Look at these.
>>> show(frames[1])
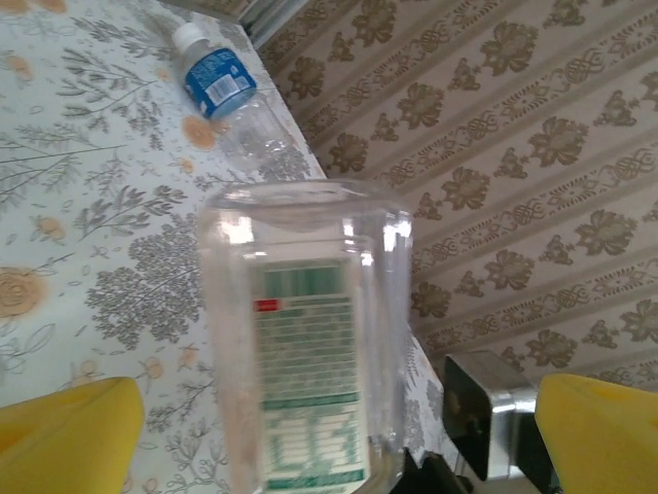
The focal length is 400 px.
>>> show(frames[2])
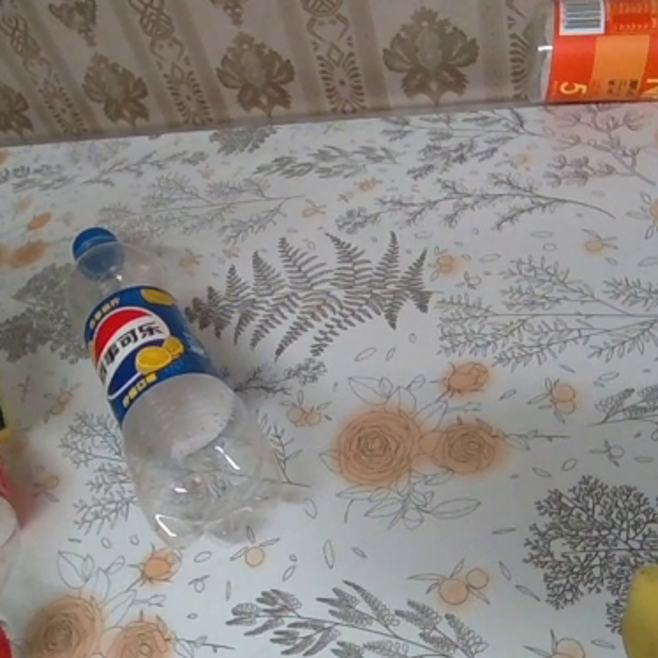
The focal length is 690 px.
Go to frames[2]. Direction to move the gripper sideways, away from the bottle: right.
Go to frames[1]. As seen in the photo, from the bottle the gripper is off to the right.
